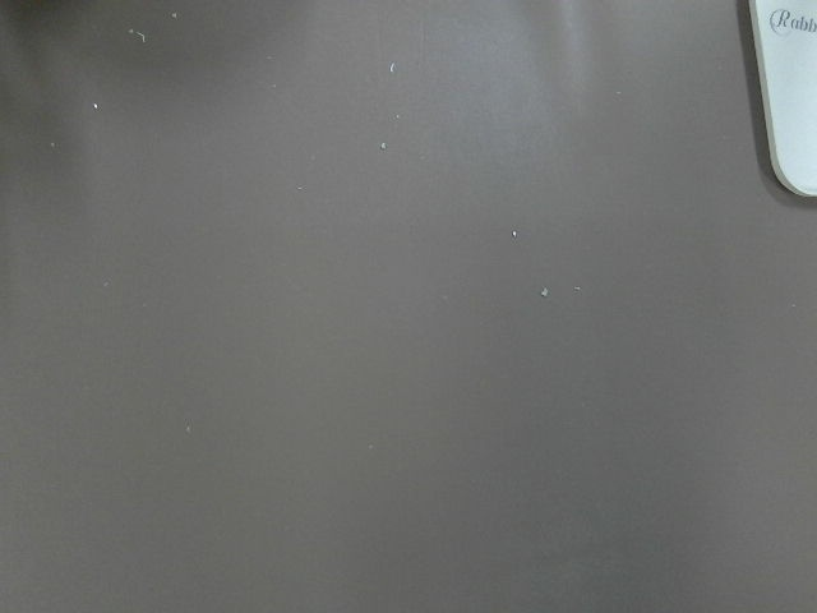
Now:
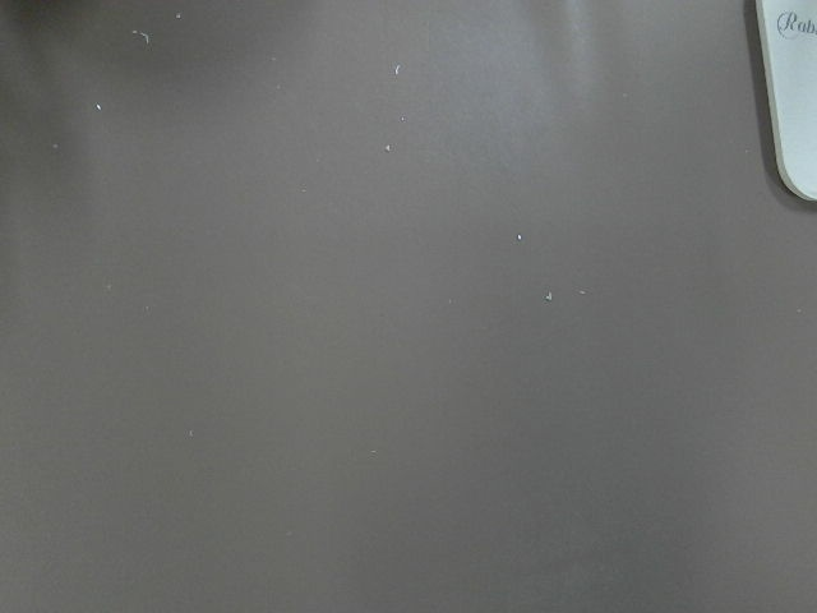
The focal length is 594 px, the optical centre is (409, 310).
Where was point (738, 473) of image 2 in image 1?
[734, 467]
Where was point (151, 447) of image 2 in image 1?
[148, 442]
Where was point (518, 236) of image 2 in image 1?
[514, 233]
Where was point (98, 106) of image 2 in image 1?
[96, 105]
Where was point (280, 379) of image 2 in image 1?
[276, 375]
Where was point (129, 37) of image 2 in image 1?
[126, 37]
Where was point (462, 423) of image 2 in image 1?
[458, 418]
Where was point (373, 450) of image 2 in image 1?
[369, 445]
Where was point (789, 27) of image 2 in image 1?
[782, 24]
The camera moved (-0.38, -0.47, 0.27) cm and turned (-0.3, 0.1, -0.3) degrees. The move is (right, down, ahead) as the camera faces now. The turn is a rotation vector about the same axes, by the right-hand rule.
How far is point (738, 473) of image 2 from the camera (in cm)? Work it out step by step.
Same point in image 1: (734, 467)
Lens distortion: small
Corrected for the turn = (734, 467) rotated by (0.3, -0.1, 0.3) degrees = (731, 465)
Shift in y = 465 - 473 = -8 px, too small to triangulate
Estimated depth ~ 46.2 cm
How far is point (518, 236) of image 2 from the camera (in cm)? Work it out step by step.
Same point in image 1: (514, 233)
Lens distortion: small
Corrected for the turn = (514, 233) rotated by (0.3, -0.1, 0.3) degrees = (513, 230)
Shift in y = 230 - 236 = -6 px, too small to triangulate
Estimated depth ~ 43.2 cm
